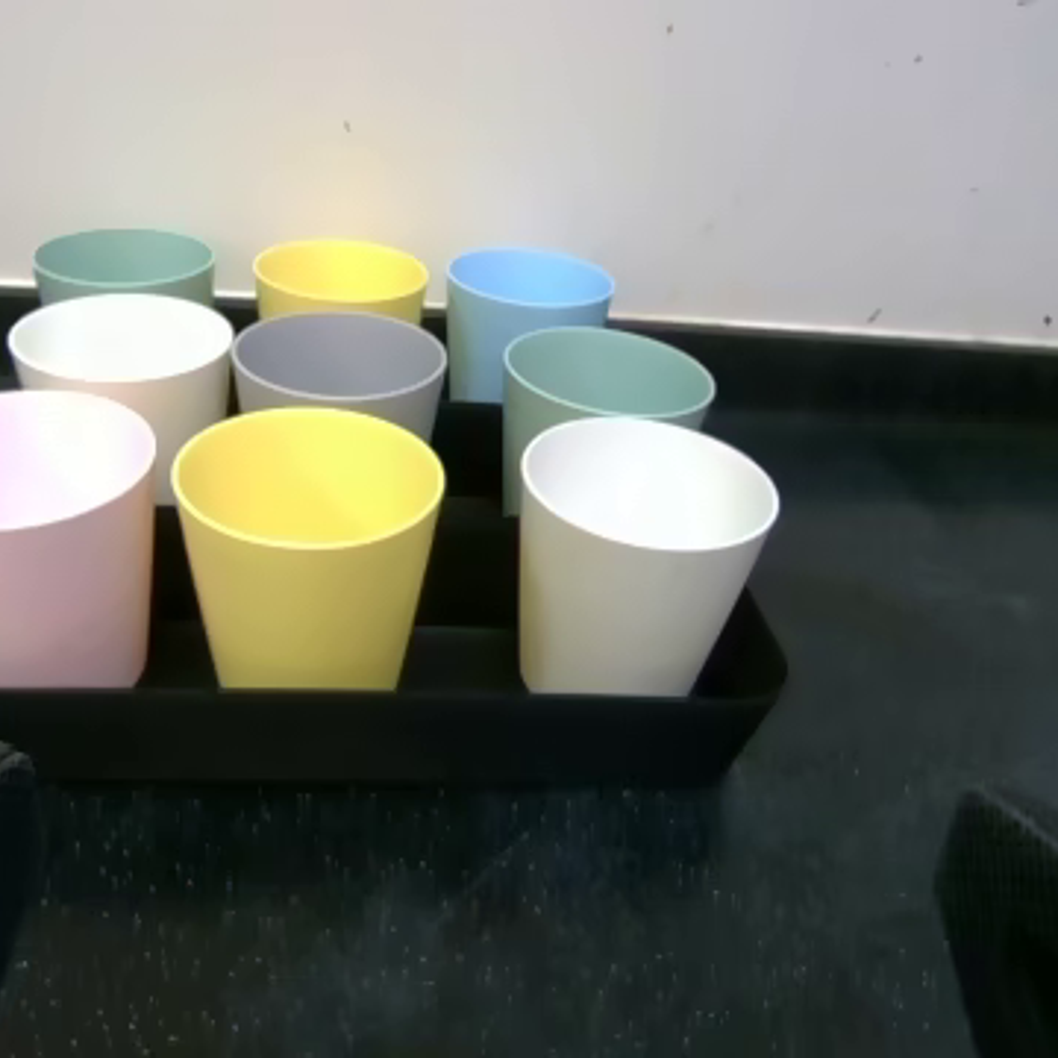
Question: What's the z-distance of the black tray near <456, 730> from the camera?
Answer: That's 0.289 metres.

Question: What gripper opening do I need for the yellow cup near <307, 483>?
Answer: 0.069 metres

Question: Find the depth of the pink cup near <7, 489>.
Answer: It's about 0.303 metres away.

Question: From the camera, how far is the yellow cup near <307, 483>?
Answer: Around 0.322 metres.

